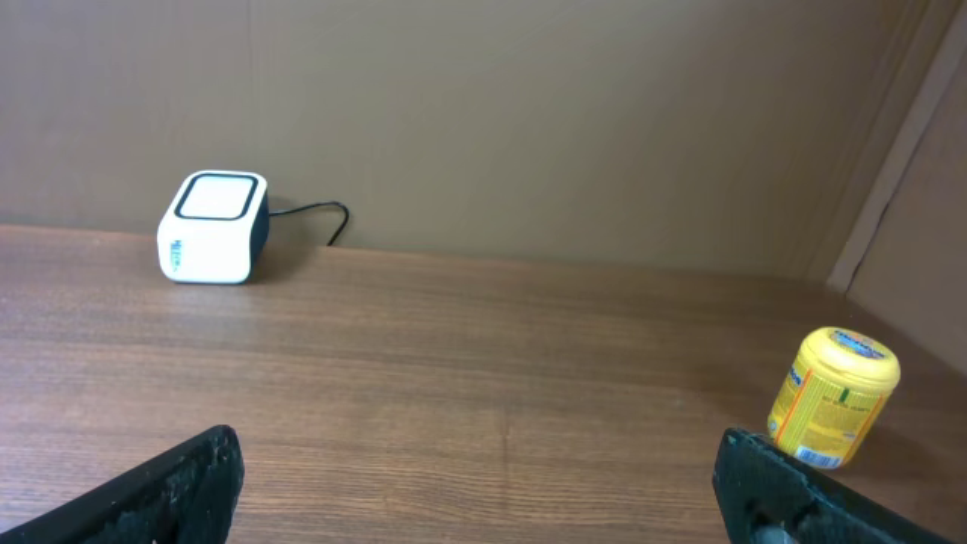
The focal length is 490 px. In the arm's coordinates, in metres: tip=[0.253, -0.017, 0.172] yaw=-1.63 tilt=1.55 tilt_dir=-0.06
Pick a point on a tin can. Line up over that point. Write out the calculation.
Tin can: at (840, 383)
Going straight down, the gripper lands: below the picture
Error right in the picture ≈ 0.248 m
Error up in the picture ≈ 0.186 m
Picture right, in the arm's axes = (cos(yaw), sin(yaw)) = (cos(-1.63), sin(-1.63)) = (-0.059, -0.998)
Picture up, in the arm's axes = (-sin(yaw), cos(yaw)) = (0.998, -0.059)
Move = error right × picture right + error up × picture up = 0.248 × (-0.059, -0.998) + 0.186 × (0.998, -0.059) = (0.171, -0.258) m
New position = tip + move = (0.253, -0.017) + (0.171, -0.258) = (0.424, -0.275) m
Length of the move = √(0.171² + (-0.258)²) = 0.310 m
Lined up before the move (within 0.02 m)? 0.310 ≥ 0.02, so no
